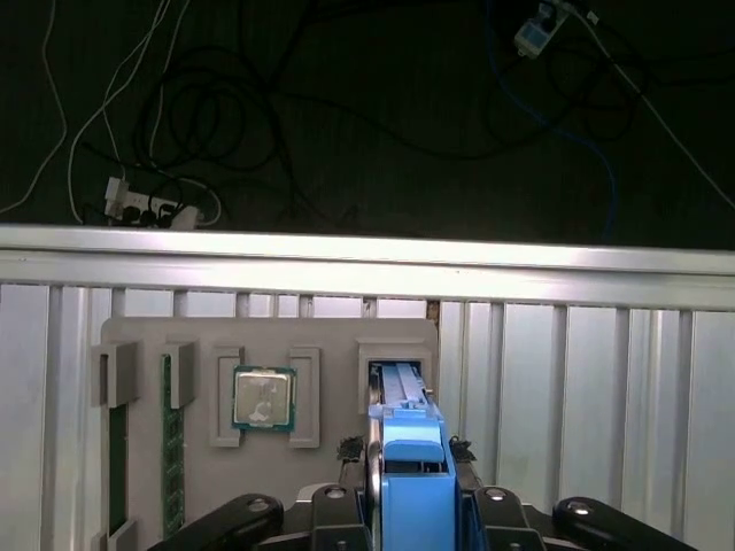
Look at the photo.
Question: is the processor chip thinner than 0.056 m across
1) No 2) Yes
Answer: 2

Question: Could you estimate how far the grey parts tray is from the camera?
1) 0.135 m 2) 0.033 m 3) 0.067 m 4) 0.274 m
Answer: 4

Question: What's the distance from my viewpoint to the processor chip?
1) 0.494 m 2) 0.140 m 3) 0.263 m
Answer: 3

